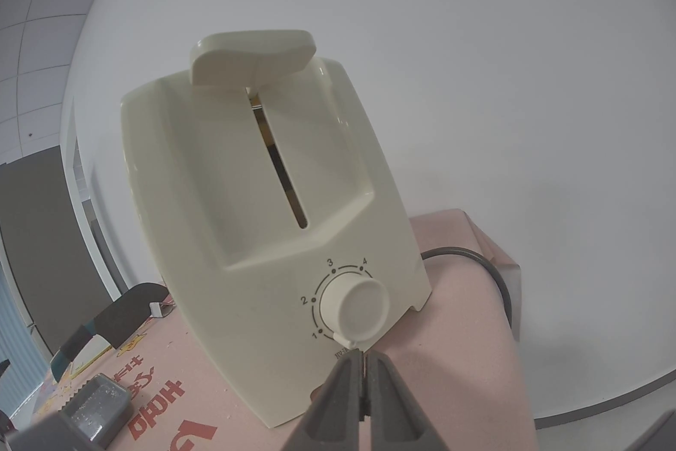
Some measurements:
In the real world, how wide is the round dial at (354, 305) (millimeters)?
Around 30 mm, I'd say.
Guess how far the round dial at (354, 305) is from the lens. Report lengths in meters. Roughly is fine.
It's about 0.09 m away.
